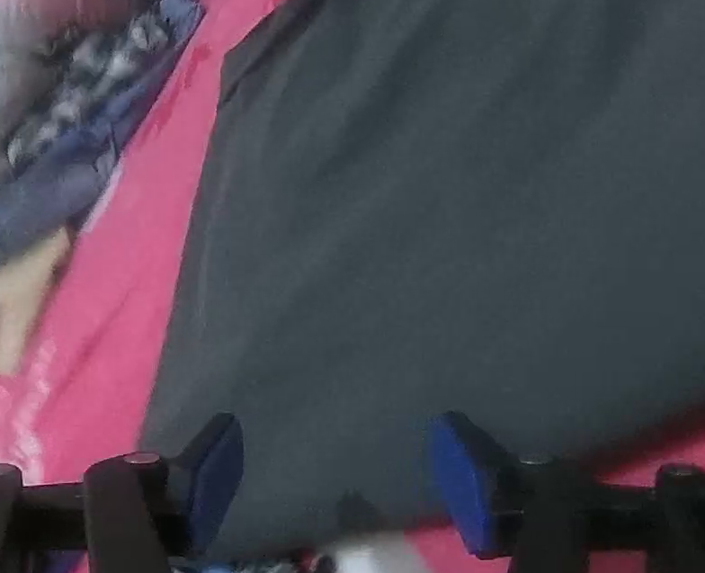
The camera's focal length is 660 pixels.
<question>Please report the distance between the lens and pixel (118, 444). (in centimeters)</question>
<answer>36.0cm</answer>
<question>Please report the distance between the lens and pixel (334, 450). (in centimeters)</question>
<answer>20.4cm</answer>
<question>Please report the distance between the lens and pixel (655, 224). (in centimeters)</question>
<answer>14.6cm</answer>
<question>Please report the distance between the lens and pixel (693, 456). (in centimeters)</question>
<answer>13.3cm</answer>
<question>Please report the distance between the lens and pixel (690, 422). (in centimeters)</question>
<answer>13.6cm</answer>
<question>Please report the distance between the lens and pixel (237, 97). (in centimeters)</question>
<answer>32.9cm</answer>
